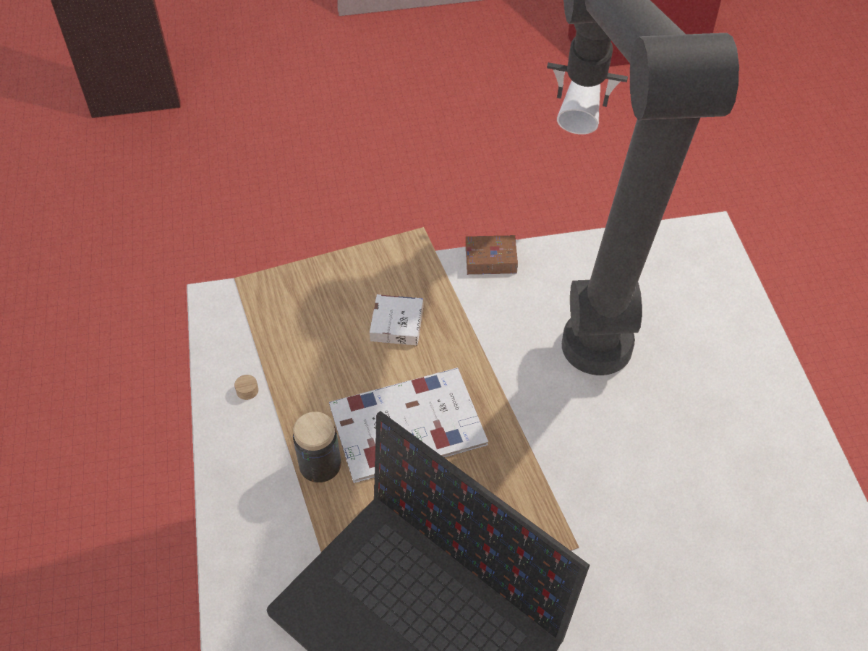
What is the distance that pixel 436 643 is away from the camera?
1.408 m

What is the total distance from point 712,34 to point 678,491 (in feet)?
2.373

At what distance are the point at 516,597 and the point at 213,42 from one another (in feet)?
8.499

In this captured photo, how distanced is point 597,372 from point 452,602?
18.33 inches

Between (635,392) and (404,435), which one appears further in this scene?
(635,392)

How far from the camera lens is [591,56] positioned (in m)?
1.596

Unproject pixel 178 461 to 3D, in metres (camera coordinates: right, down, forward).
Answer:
(-0.617, 0.329, 2.469)

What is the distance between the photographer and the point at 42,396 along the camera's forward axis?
258.6cm

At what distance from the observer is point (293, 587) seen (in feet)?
4.787

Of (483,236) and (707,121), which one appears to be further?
(707,121)

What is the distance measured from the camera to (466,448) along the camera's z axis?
1.604 meters

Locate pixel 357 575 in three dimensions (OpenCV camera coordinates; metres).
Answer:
(-0.110, 0.359, 1.469)

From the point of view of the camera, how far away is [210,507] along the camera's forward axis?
5.095 feet

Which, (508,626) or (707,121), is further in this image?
(707,121)

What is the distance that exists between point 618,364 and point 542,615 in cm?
46.5

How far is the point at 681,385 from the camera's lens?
168.4 cm

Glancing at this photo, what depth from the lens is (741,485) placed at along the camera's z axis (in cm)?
157.1
